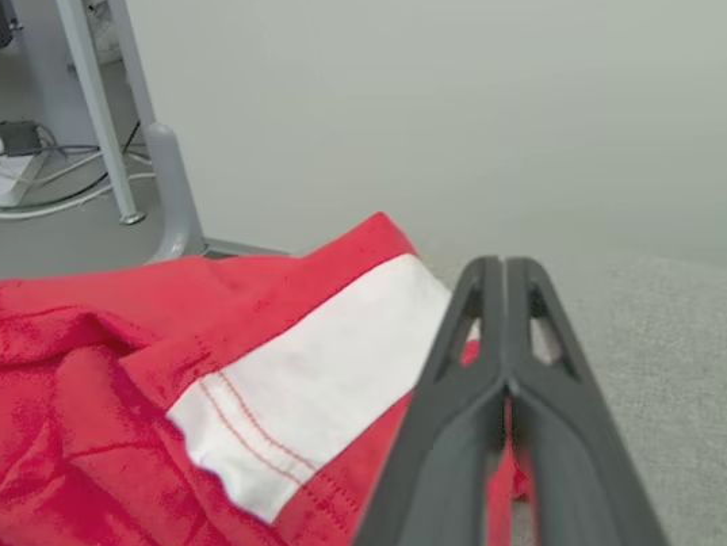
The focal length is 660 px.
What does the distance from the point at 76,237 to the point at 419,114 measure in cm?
72.3

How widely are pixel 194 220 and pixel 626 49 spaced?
2.089ft

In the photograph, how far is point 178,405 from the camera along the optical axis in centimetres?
18.4

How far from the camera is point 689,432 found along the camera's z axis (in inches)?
9.98

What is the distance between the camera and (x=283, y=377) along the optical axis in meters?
0.188

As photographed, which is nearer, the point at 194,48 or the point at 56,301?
the point at 56,301

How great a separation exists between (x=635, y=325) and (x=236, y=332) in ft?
0.688

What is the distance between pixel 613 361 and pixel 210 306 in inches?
7.16

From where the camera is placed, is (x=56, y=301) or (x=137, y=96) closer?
(x=56, y=301)

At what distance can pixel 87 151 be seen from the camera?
151.1 cm

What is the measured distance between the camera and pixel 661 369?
28.8 cm

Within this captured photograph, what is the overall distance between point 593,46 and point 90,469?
571 mm

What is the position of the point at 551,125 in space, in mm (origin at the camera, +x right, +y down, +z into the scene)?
(194, -154, 668)

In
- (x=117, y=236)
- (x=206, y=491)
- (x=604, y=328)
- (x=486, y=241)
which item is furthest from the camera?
(x=117, y=236)

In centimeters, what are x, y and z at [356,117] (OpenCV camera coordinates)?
(-0.7, -17.9, 77.5)

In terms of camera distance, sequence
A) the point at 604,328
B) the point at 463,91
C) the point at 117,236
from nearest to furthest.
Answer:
1. the point at 604,328
2. the point at 463,91
3. the point at 117,236

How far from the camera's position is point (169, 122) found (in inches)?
35.92

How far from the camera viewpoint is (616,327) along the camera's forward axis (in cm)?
32.0

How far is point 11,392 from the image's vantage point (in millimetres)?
207

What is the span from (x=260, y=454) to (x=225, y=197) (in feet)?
2.608

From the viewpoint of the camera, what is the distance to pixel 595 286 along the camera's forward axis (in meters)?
0.354

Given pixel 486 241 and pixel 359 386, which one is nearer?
pixel 359 386

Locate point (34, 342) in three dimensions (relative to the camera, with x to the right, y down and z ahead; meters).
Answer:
(-0.090, 0.019, 0.212)
